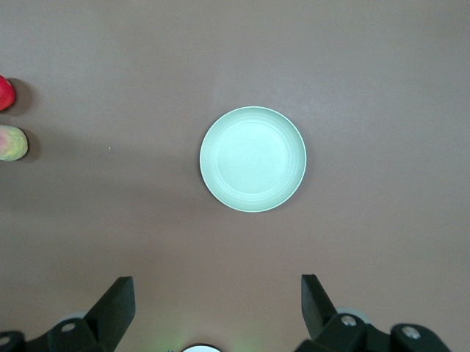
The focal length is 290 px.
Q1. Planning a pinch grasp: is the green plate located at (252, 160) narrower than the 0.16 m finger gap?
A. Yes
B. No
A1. B

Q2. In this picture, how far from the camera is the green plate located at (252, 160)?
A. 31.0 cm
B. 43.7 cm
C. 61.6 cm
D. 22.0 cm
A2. C

